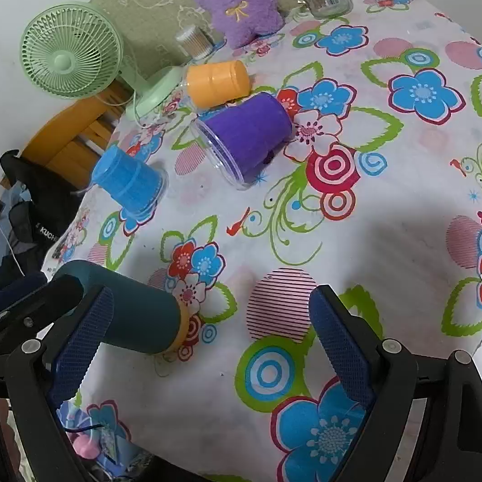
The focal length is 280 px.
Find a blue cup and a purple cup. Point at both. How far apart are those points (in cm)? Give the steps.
Blue cup: at (133, 184), depth: about 32.7 cm
Purple cup: at (241, 135), depth: about 23.2 cm
Offset across the image: about 12.3 cm
Depth offset = 32.7 - 23.2 = 9.5 cm
Straight-line distance = sqrt(offset across the image^2 + depth offset^2) = sqrt(12.3^2 + 9.5^2) = 15.5 cm
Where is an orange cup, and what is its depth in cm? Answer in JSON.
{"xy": [213, 84], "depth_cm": 33.9}
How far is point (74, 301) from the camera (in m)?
0.132
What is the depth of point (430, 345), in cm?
11.2
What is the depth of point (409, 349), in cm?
12.0
